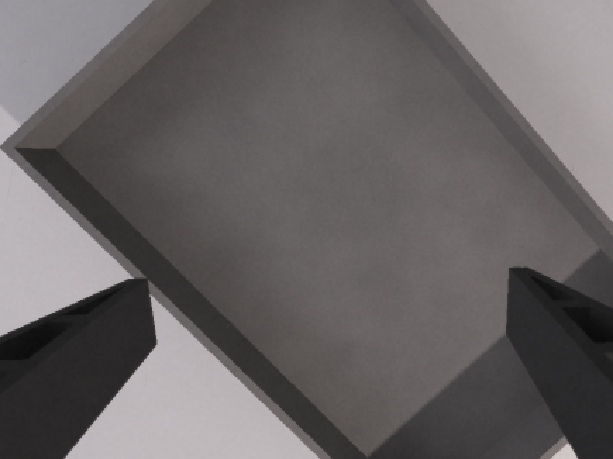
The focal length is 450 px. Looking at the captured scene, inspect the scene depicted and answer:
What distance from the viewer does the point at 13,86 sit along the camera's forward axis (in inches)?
7.26

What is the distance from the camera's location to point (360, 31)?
0.167 meters

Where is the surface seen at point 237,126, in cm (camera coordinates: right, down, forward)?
(-2.6, -4.0, 17.7)

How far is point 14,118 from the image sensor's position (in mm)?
186

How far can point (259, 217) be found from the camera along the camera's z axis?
0.181 meters

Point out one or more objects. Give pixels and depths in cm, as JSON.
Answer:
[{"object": "tray", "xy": [337, 207], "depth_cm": 17.8}]

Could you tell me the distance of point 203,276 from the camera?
0.614 feet

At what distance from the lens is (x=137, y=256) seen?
0.171 m

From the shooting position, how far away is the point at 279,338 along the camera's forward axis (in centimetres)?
18.9

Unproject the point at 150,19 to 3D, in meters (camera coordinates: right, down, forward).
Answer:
(-0.050, -0.069, 0.152)

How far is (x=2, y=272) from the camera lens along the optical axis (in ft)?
0.644

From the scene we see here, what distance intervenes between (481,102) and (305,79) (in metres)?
0.067
